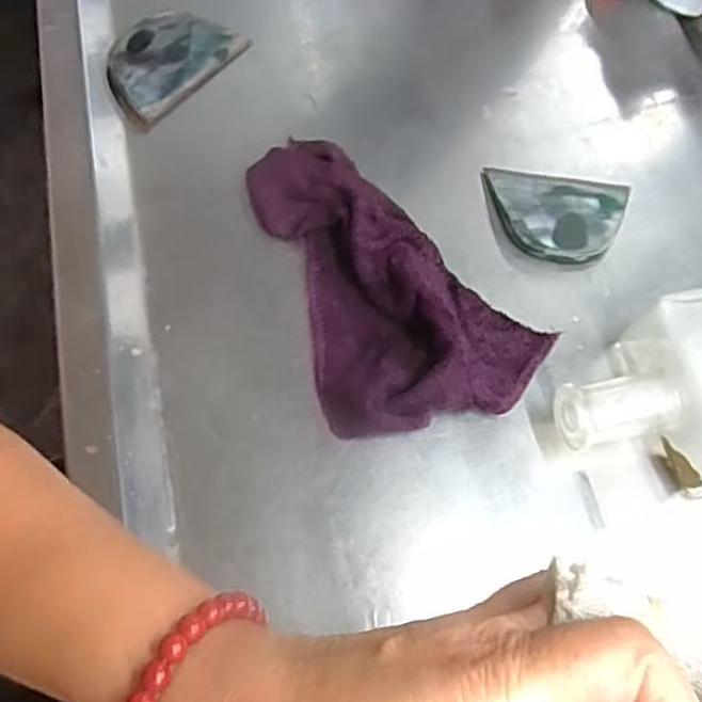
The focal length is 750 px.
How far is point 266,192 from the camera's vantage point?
1.350 feet

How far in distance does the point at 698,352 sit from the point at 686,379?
0.044 ft

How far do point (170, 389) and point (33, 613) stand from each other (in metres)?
0.161

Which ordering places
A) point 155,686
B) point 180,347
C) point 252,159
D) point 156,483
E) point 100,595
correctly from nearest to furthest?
1. point 155,686
2. point 100,595
3. point 156,483
4. point 180,347
5. point 252,159

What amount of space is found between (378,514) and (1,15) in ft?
4.141

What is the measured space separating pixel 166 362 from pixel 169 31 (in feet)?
0.713

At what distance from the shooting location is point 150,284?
15.19 inches

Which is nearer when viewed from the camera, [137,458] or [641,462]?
[137,458]

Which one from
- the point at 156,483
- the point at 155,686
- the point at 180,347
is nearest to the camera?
the point at 155,686

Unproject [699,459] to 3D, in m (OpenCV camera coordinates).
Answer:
(0.163, 0.051, 0.349)

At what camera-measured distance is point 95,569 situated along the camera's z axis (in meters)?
0.222

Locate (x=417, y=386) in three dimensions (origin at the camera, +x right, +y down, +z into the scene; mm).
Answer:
(31, 17, 349)

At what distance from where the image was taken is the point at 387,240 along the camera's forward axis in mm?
389

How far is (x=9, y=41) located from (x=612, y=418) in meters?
1.314

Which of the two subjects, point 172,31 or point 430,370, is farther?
point 172,31

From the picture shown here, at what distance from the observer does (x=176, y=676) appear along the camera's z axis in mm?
195

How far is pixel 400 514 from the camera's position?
0.343 m

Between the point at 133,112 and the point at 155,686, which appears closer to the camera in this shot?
the point at 155,686

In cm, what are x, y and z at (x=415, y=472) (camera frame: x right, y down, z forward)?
(3.0, 5.7, 35.3)

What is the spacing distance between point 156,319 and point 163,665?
0.697 feet

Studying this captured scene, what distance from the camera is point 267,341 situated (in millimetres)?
378

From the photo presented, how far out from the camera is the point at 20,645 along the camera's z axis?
0.696ft

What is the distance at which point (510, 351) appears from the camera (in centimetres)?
38.2
